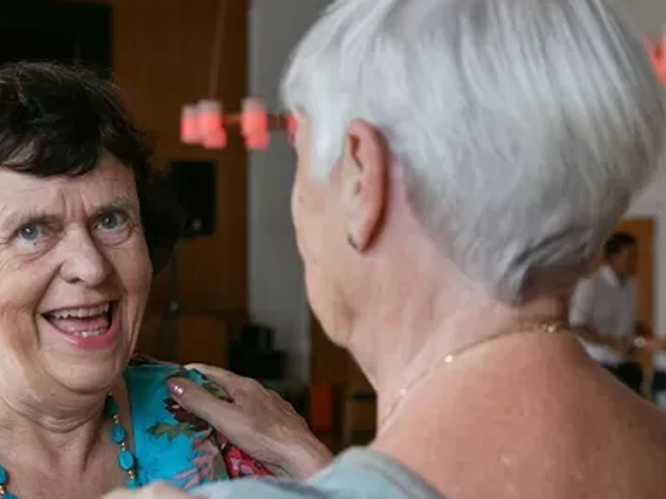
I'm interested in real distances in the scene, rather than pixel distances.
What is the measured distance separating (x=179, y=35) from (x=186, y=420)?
1435 cm

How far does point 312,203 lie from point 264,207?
15.4 m

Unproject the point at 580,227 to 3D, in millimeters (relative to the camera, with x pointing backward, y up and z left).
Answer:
(-872, 11, -134)

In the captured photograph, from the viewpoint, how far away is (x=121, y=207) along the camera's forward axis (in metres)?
1.65

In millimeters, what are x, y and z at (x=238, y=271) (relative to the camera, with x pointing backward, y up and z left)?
(-16317, -224, 992)

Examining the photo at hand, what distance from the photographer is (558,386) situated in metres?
0.86

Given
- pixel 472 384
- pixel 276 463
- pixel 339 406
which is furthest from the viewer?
pixel 339 406

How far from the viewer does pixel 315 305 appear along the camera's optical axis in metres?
0.93

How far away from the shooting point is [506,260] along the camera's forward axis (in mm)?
863

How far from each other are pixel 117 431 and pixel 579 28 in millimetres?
967

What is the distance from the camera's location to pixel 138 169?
1.71m

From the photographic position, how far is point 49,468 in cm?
162

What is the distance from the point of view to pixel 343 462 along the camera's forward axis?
804 millimetres

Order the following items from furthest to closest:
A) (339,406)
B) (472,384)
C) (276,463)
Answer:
(339,406), (276,463), (472,384)

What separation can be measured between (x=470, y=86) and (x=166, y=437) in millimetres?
962

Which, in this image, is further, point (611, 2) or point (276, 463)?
point (276, 463)

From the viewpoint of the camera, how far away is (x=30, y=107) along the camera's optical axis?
5.16ft

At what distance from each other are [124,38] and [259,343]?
3304mm

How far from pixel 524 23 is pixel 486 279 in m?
0.14

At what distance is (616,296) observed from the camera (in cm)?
982

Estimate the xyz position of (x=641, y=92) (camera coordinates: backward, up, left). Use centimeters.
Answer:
(-88, 8, -16)

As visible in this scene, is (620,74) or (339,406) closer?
(620,74)

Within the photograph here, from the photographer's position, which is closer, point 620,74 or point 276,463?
point 620,74
